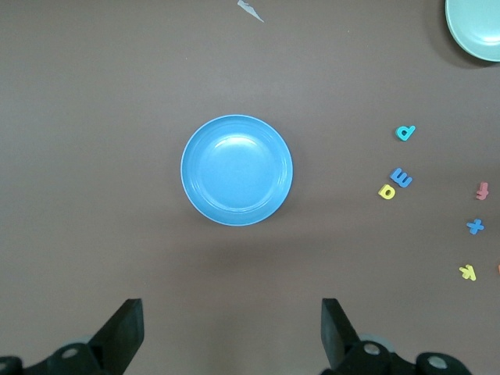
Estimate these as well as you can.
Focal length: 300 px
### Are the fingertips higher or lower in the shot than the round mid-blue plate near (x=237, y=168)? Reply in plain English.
The fingertips are lower in the shot.

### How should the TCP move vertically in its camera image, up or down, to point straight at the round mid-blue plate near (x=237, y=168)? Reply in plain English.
The gripper should go up.

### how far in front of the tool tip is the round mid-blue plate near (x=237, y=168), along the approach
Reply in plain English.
Close to 0.395 m.

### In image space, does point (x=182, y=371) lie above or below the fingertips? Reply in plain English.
Point (x=182, y=371) appears below the fingertips in the camera image.

